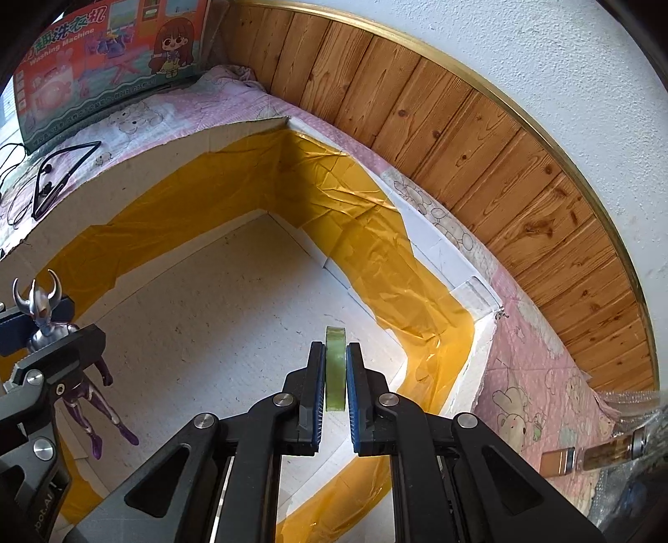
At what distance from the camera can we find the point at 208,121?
32.4 centimetres

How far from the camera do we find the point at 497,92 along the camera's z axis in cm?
23.5

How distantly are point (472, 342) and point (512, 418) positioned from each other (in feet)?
0.72

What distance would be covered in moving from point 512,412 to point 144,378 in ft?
1.35

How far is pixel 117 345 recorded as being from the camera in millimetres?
151

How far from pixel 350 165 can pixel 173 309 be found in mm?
182

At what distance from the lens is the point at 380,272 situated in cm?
21.1

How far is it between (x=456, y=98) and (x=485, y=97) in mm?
47

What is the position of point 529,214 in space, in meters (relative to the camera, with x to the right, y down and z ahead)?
(0.318, -0.111, 0.319)

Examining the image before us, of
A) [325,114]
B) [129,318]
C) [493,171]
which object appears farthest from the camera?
[325,114]

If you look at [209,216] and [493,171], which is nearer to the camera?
[209,216]

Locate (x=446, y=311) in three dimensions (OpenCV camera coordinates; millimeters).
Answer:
(86, 22, 183)

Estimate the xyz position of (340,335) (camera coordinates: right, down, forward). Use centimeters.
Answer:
(0.3, 2.6, 12.6)

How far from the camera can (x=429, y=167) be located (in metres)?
0.38

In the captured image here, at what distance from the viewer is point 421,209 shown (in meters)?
0.38

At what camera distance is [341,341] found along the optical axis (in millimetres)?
122

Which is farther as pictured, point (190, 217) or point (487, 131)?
point (487, 131)

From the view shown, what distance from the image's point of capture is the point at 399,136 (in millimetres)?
375

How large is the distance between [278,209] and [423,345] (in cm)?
19.2

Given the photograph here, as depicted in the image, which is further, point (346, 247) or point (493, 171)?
point (493, 171)

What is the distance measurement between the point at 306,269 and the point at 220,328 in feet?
0.33

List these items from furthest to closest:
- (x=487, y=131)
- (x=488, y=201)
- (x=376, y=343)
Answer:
(x=488, y=201) > (x=487, y=131) > (x=376, y=343)

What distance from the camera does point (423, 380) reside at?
174mm
